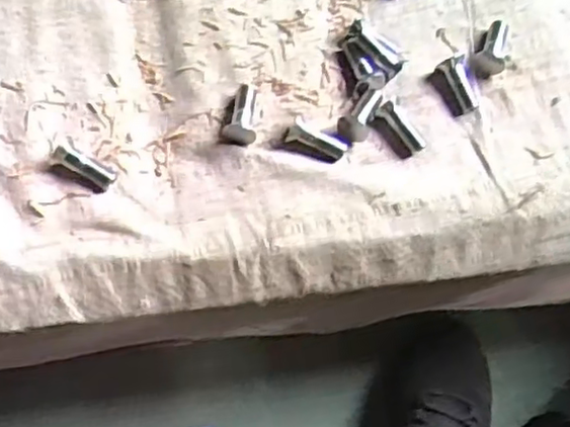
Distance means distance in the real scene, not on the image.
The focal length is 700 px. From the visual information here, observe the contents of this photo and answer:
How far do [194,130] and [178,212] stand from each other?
54 millimetres

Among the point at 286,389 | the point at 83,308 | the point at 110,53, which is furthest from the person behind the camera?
the point at 286,389

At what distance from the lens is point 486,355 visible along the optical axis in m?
0.69

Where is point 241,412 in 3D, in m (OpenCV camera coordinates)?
(-0.042, 0.192, 0.676)

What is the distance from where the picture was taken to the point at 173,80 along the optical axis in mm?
425

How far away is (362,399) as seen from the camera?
0.66 m

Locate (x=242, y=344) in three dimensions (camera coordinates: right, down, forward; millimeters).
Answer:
(-42, 130, 690)

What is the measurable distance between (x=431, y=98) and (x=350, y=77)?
2.08 inches

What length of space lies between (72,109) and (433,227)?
22.4cm

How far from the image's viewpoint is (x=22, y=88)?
406mm

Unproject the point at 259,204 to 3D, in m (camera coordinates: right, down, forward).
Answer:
(-0.014, -0.005, 0.398)

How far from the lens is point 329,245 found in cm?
40.6

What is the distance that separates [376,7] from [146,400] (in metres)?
0.43

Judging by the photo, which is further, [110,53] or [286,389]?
[286,389]

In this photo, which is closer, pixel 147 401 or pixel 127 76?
pixel 127 76

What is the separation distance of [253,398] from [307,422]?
0.06 metres

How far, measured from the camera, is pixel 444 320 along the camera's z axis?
676 mm

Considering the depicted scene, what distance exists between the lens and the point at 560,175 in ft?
1.44

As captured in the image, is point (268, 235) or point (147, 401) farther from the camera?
point (147, 401)

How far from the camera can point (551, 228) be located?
43.2cm

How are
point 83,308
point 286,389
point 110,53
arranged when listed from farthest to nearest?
point 286,389 → point 110,53 → point 83,308

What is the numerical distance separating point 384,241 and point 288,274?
60 mm

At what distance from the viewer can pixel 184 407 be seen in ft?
2.24
